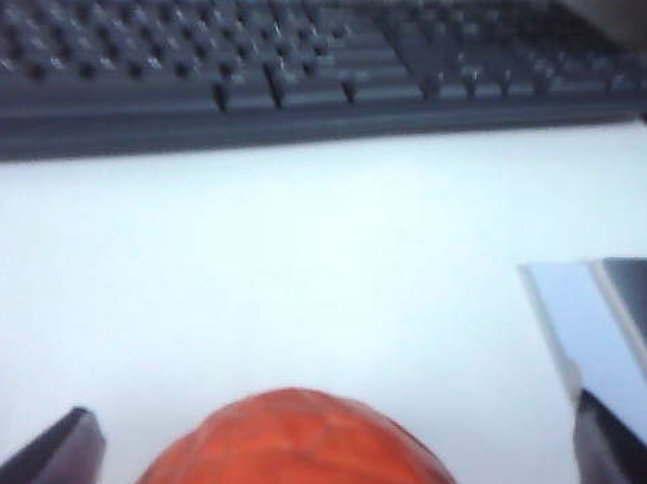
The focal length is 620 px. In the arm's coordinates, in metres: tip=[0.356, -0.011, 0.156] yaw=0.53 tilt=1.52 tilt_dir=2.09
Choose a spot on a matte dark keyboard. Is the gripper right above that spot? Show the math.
Matte dark keyboard: at (271, 66)
Going straight down, the gripper lands at: (326, 448)
Gap right in the image ≈ -0.045 m
Gap up in the image ≈ 0.213 m
Image right, in the arm's axes = (cos(yaw), sin(yaw)) = (cos(0.53), sin(0.53)) = (0.863, 0.506)
Image up, in the arm's axes = (-sin(yaw), cos(yaw)) = (-0.506, 0.863)
Move = gap right · image right + gap up · image up = -0.045 · (0.863, 0.506) + 0.213 · (-0.506, 0.863) = (-0.147, 0.161) m
New position = tip + move = (0.356, -0.011) + (-0.147, 0.161) = (0.209, 0.150) m
Length of the move = √((-0.147)² + 0.161²) = 0.218 m
Lined up (within 0.02 m)? 0.218 ≥ 0.02, so no
